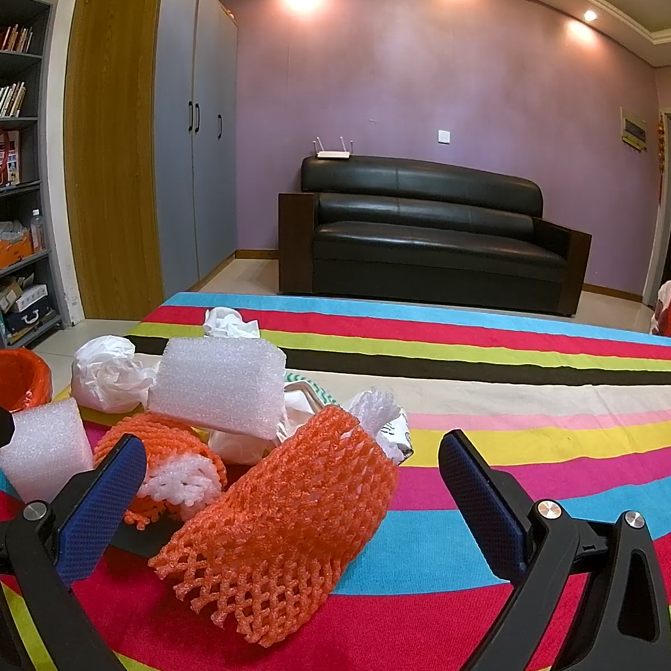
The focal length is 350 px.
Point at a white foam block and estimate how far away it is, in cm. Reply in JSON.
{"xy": [227, 385], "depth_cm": 18.9}
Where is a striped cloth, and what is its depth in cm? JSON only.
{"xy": [419, 587], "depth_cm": 15.5}
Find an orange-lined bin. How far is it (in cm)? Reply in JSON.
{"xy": [12, 380], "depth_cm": 38.3}
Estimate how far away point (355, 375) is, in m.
0.360
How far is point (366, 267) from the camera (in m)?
1.708
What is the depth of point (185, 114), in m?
1.380
